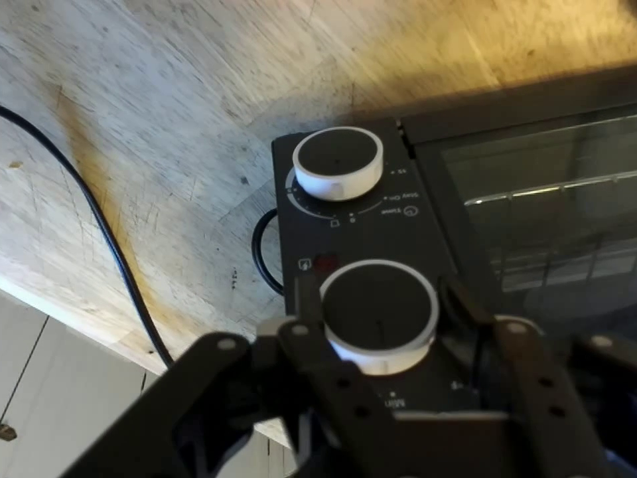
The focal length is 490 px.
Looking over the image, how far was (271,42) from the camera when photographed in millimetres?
263

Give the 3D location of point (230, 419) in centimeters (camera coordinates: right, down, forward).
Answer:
(-2.1, 4.3, 11.6)

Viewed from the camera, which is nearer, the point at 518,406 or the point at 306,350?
the point at 518,406

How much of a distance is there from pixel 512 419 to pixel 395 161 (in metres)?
0.149

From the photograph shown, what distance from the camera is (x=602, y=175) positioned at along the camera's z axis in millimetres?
236

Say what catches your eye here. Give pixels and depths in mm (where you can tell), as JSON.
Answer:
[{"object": "black cord", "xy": [64, 162]}, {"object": "top knob", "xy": [379, 306], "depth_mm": 162}]

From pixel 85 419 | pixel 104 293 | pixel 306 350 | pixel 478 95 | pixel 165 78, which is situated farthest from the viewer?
pixel 85 419

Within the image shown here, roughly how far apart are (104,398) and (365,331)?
1.491m

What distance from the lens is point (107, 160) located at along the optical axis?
0.299 meters

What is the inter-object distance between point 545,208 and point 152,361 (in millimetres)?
339

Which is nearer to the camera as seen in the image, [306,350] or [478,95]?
[306,350]

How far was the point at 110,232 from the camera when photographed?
1.083ft

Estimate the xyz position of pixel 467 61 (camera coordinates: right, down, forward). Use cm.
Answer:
(8.4, -10.0, 28.0)

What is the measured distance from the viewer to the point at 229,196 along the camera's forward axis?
0.323 m

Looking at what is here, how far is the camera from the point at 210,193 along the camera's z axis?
320mm

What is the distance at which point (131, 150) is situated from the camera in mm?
296

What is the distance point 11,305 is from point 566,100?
1536mm

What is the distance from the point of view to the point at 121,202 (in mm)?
319
